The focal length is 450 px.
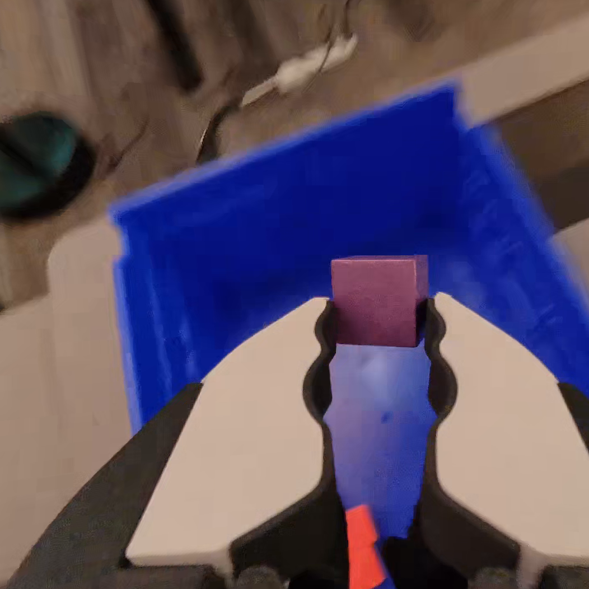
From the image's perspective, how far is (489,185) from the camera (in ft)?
0.793

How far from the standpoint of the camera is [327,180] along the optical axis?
293 mm

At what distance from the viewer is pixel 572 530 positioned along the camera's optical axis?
0.180 ft

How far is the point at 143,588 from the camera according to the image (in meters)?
0.059

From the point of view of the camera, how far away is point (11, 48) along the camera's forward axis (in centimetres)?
200.9

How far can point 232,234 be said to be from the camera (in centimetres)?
31.3

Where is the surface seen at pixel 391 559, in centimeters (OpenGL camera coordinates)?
(5.9, -15.6, -24.3)

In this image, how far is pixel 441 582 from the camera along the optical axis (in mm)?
223

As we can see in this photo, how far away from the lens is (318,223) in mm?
319

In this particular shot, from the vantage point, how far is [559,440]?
69 mm
